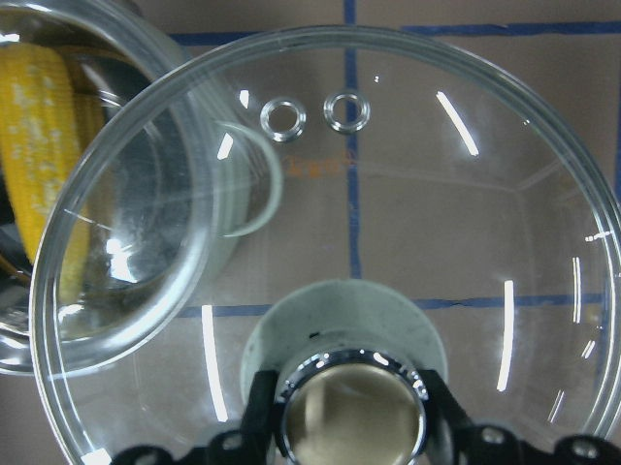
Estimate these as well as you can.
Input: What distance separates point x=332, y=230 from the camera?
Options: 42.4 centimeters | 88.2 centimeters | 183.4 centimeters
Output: 42.4 centimeters
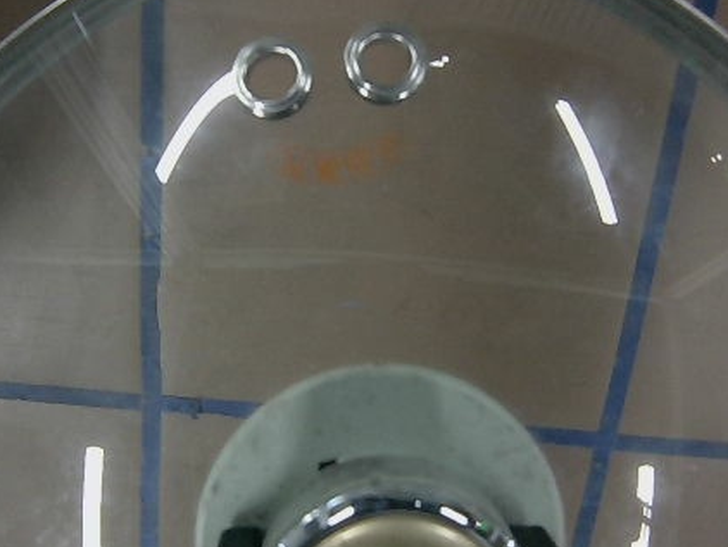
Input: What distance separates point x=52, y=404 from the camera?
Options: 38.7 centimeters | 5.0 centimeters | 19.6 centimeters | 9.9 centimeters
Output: 38.7 centimeters
